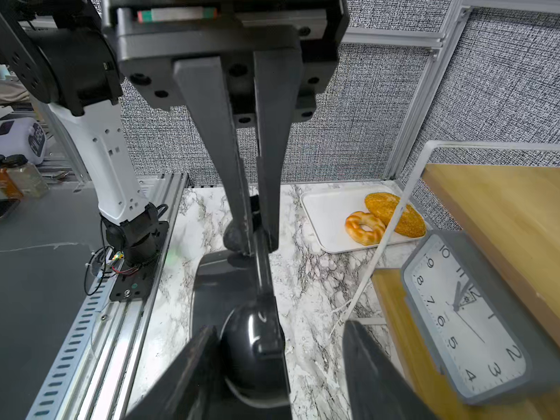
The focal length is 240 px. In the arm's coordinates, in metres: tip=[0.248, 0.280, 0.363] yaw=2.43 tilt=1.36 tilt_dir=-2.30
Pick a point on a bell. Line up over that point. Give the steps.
Bell: pixel (251, 345)
Spot straight below the gripper: (282, 337)
Gap right in the picture ≈ -0.012 m
Gap up in the picture ≈ -0.005 m
Picture right, in the arm's axes = (cos(yaw), sin(yaw)) = (cos(2.43), sin(2.43)) = (-0.757, 0.653)
Picture up, in the arm's axes = (-sin(yaw), cos(yaw)) = (-0.653, -0.757)
Move = gap right × picture right + gap up × picture up = -0.012 × (-0.757, 0.653) + (-0.005) × (-0.653, -0.757) = (0.012, -0.004) m
New position = tip + move = (0.248, 0.280) + (0.012, -0.004) = (0.260, 0.276) m
Length of the move = √(0.012² + (-0.004)²) = 0.013 m
Lined up before the move (within 0.02 m)? 0.013 < 0.02, so yes
